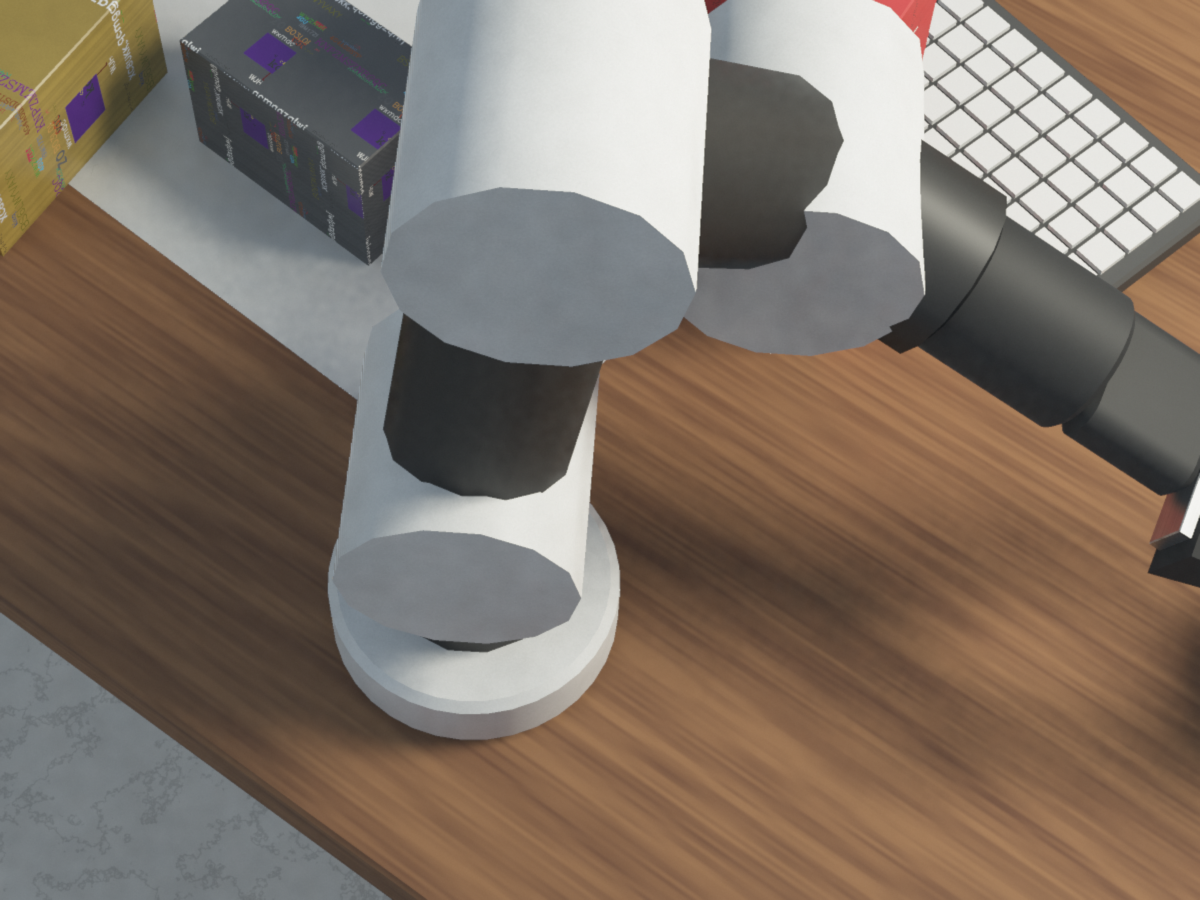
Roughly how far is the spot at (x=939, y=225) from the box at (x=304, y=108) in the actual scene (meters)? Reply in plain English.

Around 0.337 m, point to point.

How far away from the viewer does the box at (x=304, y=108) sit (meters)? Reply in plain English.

About 1.041 m from the camera.

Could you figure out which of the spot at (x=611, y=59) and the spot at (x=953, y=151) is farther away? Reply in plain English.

The spot at (x=953, y=151), it's more distant.

